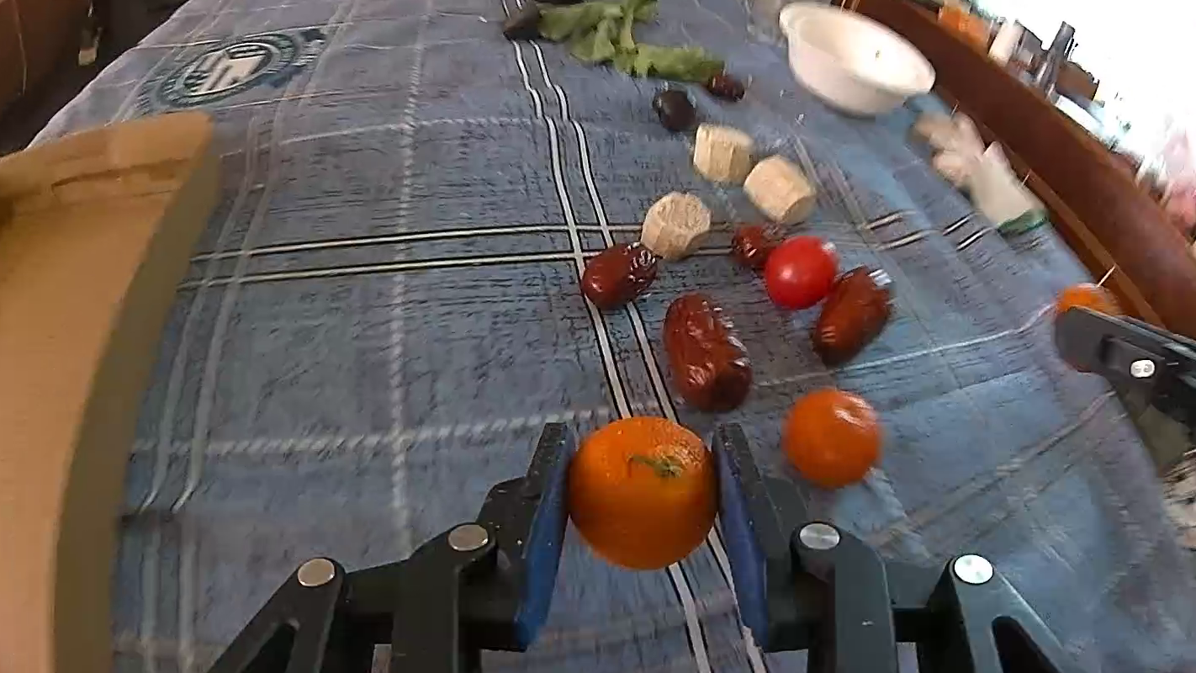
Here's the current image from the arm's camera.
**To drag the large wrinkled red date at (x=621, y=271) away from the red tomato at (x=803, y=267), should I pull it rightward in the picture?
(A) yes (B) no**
B

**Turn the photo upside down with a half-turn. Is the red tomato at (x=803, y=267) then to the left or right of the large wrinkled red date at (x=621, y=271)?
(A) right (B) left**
B

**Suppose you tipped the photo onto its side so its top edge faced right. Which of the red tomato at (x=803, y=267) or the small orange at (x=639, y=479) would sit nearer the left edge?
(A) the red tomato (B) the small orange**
B

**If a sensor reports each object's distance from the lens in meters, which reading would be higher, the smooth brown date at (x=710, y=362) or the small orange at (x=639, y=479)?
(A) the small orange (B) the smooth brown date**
B

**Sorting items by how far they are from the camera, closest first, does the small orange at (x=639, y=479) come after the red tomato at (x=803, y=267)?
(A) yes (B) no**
B

